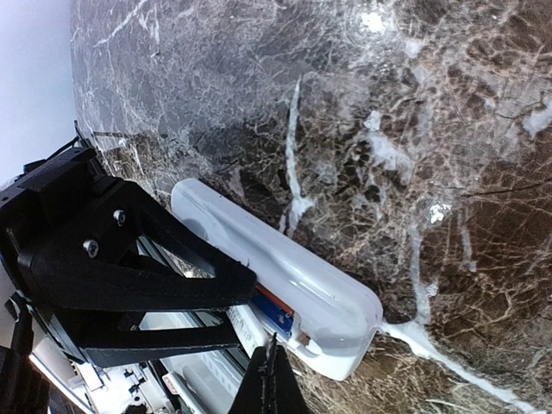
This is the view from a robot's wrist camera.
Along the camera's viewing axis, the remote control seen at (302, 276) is 103 millimetres out.
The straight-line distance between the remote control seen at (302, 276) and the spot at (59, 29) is 669 millimetres.
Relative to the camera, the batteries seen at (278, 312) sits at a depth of 107 millimetres.
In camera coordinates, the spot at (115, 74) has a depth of 243 millimetres.
